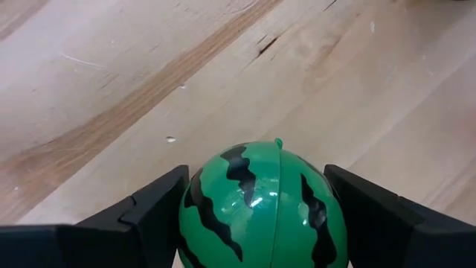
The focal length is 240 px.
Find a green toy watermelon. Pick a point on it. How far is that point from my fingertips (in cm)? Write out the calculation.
Where the fingertips would meet: at (261, 178), depth ≈ 11.0 cm
Green toy watermelon: at (262, 219), depth ≈ 6.8 cm
Forward = object depth − fingertip depth = 6.8 − 11.0 = -4.2 cm
Right of the fingertips ≈ -0.4 cm
Down from the fingertips ≈ 0.4 cm
Straight-line distance = √(forward² + right² + down²) = √((-4.2)² + (-0.4)² + 0.4²) = 4.2 cm
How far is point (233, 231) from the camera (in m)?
0.07
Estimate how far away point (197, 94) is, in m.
0.11
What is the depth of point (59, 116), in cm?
10.4
